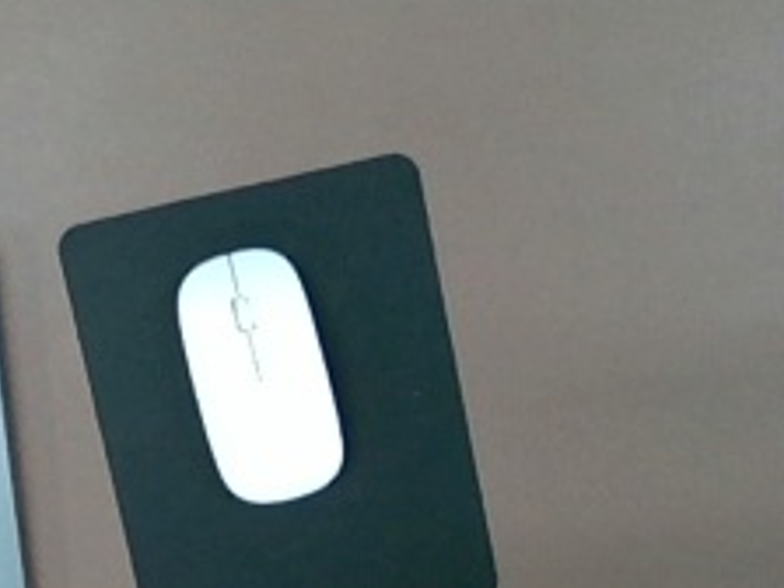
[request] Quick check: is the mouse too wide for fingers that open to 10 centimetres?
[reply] no
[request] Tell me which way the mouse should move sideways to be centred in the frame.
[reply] right
